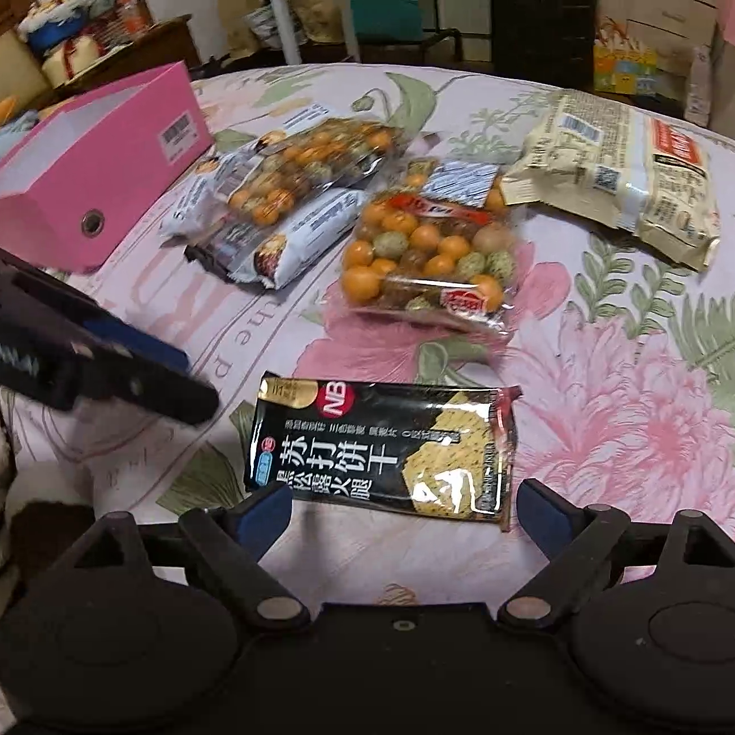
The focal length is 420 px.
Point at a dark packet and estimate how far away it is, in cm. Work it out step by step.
Location: (419, 450)
Opposite edges: (376, 508), (388, 383)
Size in pixels = sqrt((388 - 376)^2 + (508 - 383)^2) = 126 px
Actual size ≈ 5.2 cm
Depth = focal length * actual size / size in pixels = 420 * 5.2 / 126 = 17.3 cm
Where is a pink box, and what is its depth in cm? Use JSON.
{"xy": [68, 192], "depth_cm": 22.9}
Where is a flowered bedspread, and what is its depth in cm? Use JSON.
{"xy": [674, 389], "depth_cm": 17.8}
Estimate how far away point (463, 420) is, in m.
0.169
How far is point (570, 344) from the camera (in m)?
0.197
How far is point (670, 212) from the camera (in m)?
0.188
